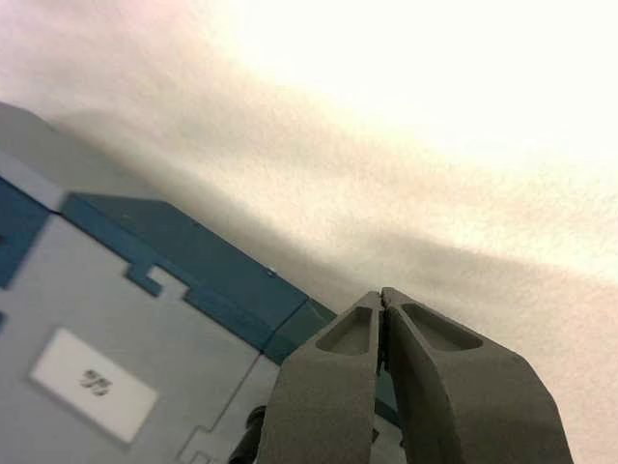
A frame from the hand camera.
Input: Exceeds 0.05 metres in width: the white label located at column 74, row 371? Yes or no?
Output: no
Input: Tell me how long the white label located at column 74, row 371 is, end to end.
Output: 0.050 metres
